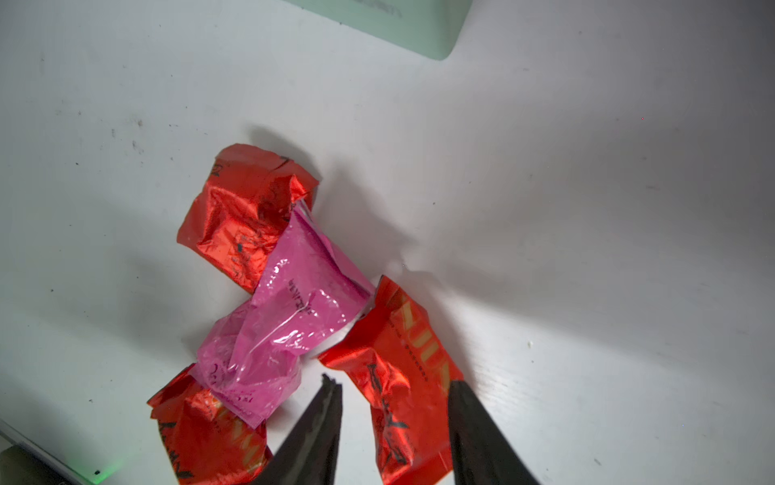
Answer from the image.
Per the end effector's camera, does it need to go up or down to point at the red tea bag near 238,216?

Up

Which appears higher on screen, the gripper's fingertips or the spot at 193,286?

The spot at 193,286

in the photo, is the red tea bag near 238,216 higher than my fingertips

Yes

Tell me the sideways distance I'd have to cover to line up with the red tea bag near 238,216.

Left: 7.9 cm

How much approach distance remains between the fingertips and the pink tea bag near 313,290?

3.6 cm

